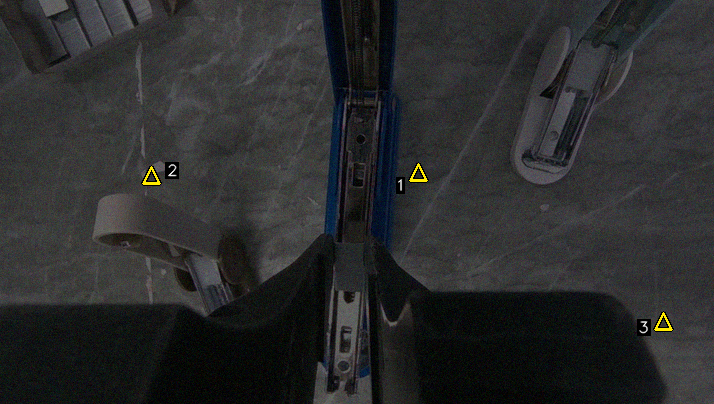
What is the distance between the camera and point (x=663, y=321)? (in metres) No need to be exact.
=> 0.19 m
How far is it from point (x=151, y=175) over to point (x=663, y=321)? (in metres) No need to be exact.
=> 0.28 m
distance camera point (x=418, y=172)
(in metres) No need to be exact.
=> 0.18 m
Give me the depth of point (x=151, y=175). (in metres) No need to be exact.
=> 0.20 m
